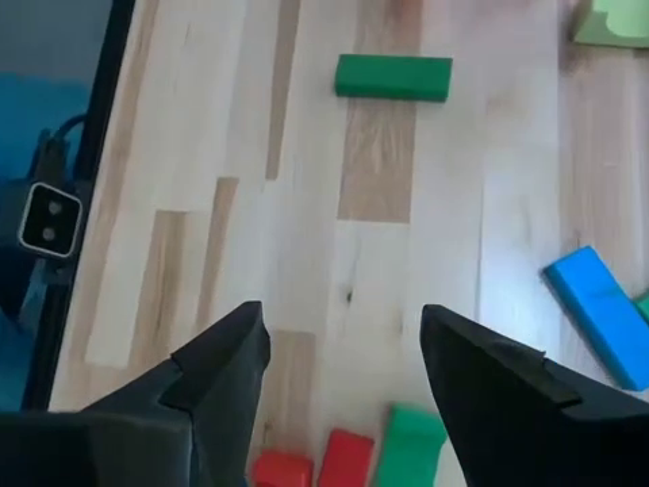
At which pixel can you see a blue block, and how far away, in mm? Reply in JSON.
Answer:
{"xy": [602, 314], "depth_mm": 236}

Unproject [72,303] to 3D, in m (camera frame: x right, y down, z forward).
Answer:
(-0.180, 0.043, 0.301)

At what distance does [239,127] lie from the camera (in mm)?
312

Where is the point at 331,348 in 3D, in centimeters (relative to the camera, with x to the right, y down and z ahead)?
(0.4, 6.4, 26.7)

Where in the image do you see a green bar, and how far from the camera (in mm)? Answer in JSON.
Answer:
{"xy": [394, 77], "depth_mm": 288}

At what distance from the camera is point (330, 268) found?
0.915 ft

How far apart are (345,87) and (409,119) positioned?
4.8cm

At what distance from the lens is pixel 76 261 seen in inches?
12.01

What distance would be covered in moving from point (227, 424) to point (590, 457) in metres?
0.052

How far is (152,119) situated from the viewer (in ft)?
1.068

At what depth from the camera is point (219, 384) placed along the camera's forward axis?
0.066m

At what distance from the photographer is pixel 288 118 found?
30.8 centimetres

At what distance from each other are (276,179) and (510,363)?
243 millimetres

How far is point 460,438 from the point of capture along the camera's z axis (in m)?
0.086

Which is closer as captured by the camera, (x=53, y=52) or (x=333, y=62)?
(x=333, y=62)

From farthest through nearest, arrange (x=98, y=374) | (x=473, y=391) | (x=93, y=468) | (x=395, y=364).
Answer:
(x=98, y=374), (x=395, y=364), (x=473, y=391), (x=93, y=468)

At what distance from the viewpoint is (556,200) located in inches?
10.53

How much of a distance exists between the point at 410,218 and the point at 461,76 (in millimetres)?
104

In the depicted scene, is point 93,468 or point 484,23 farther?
point 484,23
